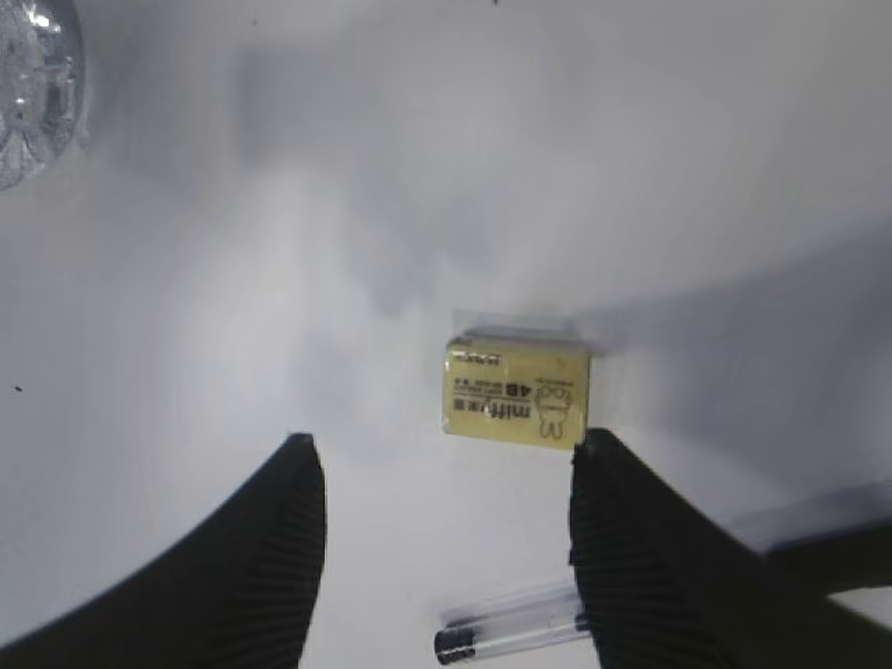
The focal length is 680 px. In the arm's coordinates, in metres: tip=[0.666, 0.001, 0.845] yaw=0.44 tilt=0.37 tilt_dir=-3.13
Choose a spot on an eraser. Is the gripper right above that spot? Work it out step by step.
Eraser: at (516, 392)
Spot straight below the gripper: (471, 409)
Gap right in the image: about 0.010 m
Gap up in the image: about 0.004 m
Image right, in the arm's axes = (cos(yaw), sin(yaw)) = (cos(0.44), sin(0.44)) = (0.905, 0.426)
Image up, in the arm's axes = (-sin(yaw), cos(yaw)) = (-0.426, 0.905)
Move = gap right * image right + gap up * image up = 0.010 * (0.905, 0.426) + 0.004 * (-0.426, 0.905) = (0.007, 0.008) m
Goal = tip + move = (0.666, 0.001) + (0.007, 0.008) = (0.673, 0.009) m
Length of the move = sqrt(0.007^2 + 0.008^2) = 0.011 m
Lined up (within 0.02 m)? 0.011 < 0.02, so yes
